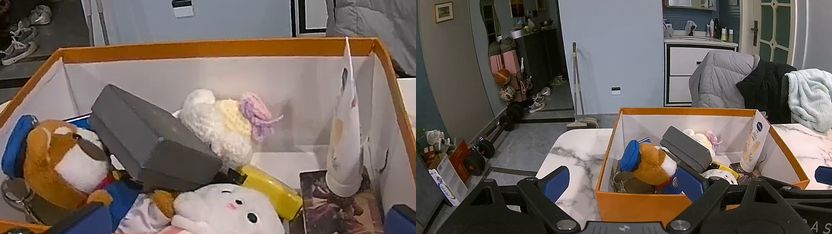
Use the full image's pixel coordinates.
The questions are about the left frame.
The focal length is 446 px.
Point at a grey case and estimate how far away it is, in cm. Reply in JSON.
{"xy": [151, 142], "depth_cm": 26.9}
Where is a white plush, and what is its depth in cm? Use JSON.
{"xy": [227, 207], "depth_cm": 28.4}
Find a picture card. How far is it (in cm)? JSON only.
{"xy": [334, 207], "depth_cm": 32.8}
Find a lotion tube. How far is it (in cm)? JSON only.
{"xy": [346, 129], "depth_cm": 29.5}
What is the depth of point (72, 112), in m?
0.422
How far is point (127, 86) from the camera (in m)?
0.405
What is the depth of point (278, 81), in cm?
39.0
